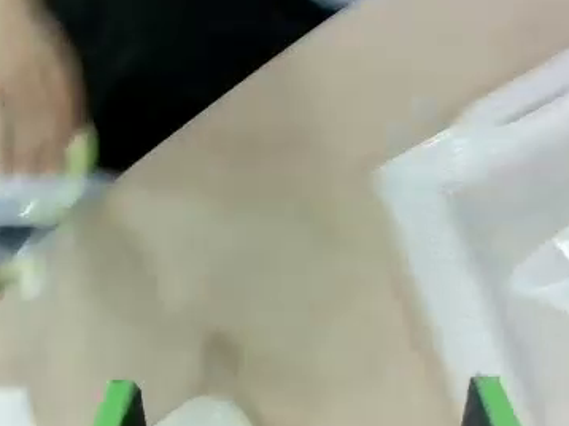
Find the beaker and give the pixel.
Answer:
(10, 205)

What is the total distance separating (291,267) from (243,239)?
0.058 metres

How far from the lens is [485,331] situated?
14.89 inches

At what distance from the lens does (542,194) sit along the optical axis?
0.360 m

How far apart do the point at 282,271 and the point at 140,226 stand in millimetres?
189

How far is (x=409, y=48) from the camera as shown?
427 millimetres

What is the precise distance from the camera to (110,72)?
1.883ft

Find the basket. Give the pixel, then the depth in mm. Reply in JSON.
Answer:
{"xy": [412, 183], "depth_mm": 366}

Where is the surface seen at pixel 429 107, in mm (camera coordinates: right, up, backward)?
(108, 79, -414)

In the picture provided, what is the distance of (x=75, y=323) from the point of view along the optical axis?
2.167ft

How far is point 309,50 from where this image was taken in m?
0.482

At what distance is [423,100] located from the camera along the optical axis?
16.41 inches

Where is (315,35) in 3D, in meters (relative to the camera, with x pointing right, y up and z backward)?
(0.026, 0.153, -0.479)

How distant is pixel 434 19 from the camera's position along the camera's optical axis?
415 millimetres

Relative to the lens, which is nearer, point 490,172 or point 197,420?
point 490,172

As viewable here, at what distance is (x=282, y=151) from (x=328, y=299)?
0.433 feet

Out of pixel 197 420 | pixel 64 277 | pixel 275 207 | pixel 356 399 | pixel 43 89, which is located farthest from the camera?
pixel 64 277

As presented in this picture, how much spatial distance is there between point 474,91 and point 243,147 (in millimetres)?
214

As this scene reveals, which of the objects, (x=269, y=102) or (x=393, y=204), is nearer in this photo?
(x=393, y=204)
